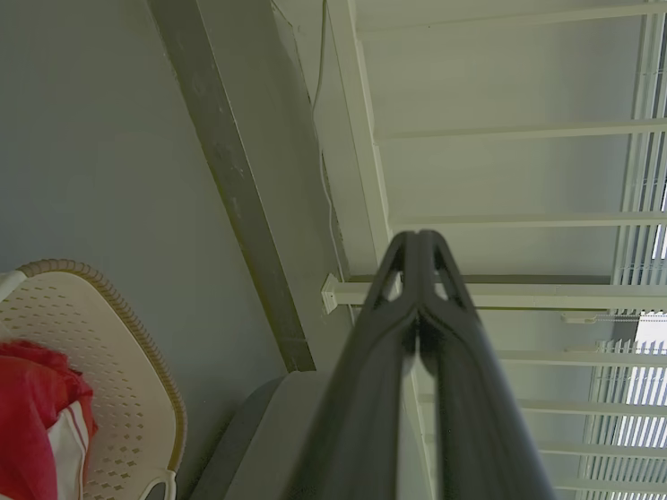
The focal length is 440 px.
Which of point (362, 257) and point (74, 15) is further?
point (362, 257)

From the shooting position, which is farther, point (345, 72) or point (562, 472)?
point (562, 472)

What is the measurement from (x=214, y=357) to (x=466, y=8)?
79.0 cm

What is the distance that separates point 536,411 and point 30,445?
1.16m

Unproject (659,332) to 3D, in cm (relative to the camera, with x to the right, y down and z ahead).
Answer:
(77.7, 20.4, 95.0)

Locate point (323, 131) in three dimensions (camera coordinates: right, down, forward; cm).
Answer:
(-2.5, -29.2, 106.7)

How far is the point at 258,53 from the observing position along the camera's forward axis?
2.623 feet

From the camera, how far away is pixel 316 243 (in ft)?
3.47

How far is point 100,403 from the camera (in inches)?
20.90

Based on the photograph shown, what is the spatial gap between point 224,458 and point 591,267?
0.89m

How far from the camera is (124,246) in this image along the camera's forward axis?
0.63 meters

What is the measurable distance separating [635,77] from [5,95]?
96.5cm

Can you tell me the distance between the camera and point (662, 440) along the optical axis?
109.8cm

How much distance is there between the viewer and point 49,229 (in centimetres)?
53.1

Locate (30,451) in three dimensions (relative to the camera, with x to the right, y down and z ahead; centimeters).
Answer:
(-26.0, 17.3, 41.8)

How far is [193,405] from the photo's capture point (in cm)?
75.9

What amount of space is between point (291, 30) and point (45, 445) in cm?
82.1

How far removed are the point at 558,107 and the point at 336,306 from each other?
0.73 metres

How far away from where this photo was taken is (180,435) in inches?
20.72

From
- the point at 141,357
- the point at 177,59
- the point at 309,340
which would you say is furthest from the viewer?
the point at 309,340

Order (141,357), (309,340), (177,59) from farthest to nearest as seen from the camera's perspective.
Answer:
(309,340) → (177,59) → (141,357)

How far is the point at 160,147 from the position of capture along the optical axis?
2.250ft

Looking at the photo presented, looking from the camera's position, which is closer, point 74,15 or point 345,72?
point 74,15
